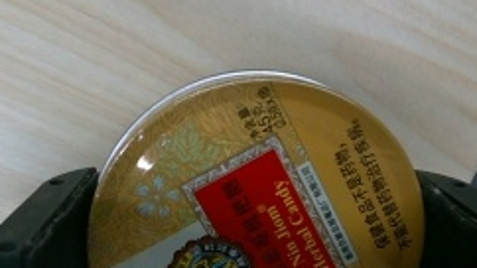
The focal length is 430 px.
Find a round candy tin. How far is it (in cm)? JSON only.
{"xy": [257, 215], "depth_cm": 7.5}
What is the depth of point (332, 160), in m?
0.074
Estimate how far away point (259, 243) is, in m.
0.076
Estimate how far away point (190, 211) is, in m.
0.074
